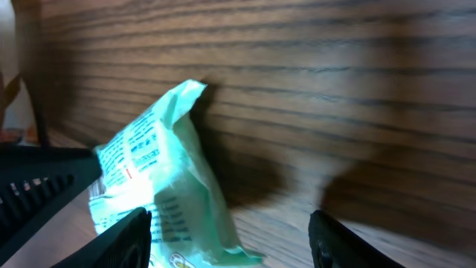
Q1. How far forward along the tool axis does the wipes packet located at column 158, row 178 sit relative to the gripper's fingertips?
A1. ~0.8 centimeters.

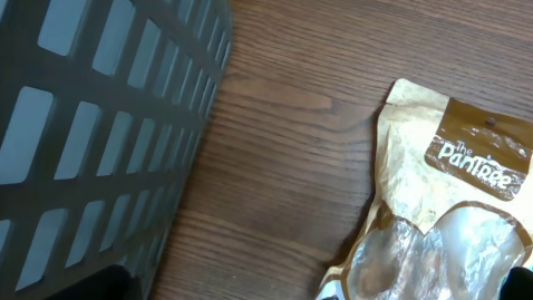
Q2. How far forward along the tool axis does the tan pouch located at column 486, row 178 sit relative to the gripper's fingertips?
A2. ~17.0 centimeters.

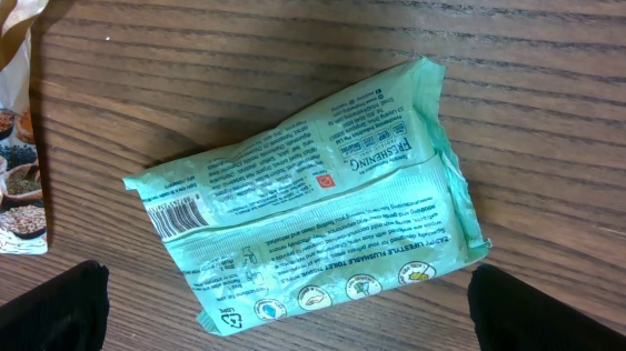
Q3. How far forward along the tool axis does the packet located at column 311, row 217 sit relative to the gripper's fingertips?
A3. ~3.3 centimeters.

